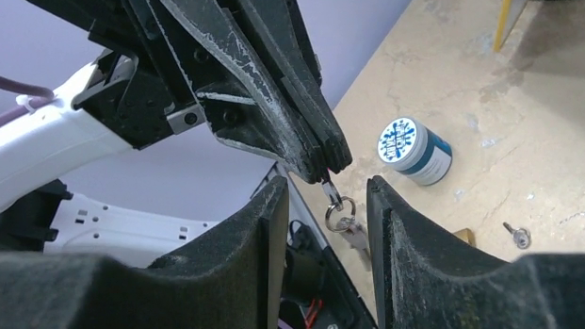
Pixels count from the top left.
Is the key at pixel (522, 238) less than 480 millimeters away from the gripper tips or not? Return a boolean. True
